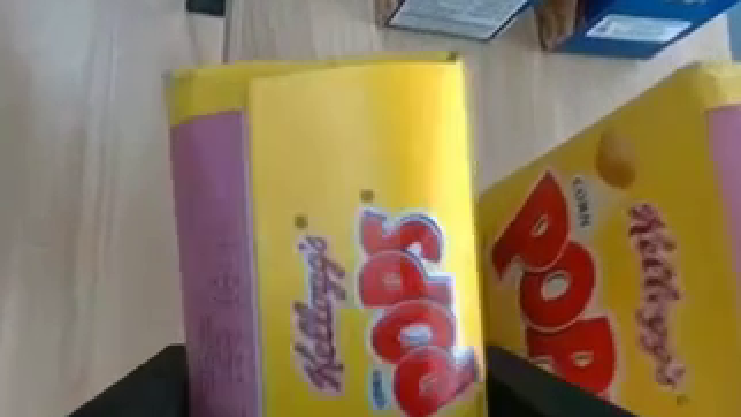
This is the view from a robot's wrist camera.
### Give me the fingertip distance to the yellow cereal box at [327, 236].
That's about 1.1 inches.

